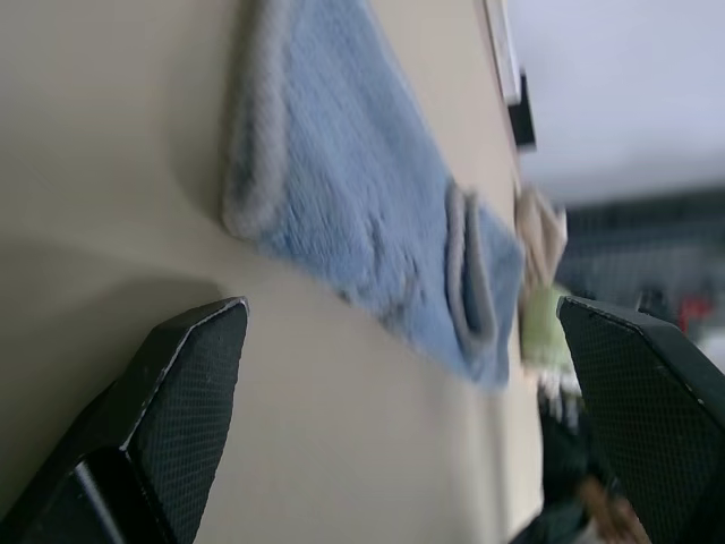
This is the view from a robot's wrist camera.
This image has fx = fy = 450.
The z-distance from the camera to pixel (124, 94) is 7.6 centimetres.
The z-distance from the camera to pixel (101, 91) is 7.3 centimetres.
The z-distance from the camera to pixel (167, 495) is 6.2 centimetres.
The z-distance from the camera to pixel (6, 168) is 6.1 centimetres.
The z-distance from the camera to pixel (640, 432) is 7.0 centimetres.
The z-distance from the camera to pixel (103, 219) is 7.2 centimetres.
